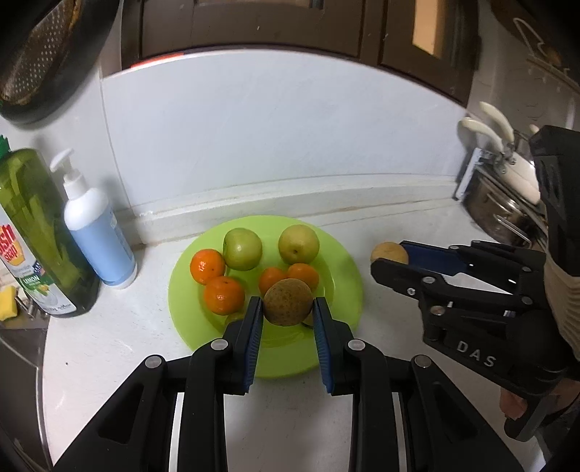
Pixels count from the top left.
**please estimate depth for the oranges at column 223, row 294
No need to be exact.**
21 cm

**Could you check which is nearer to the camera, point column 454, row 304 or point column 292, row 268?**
Point column 454, row 304

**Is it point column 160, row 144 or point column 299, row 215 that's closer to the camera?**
Point column 160, row 144

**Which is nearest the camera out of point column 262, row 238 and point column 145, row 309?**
Point column 145, row 309

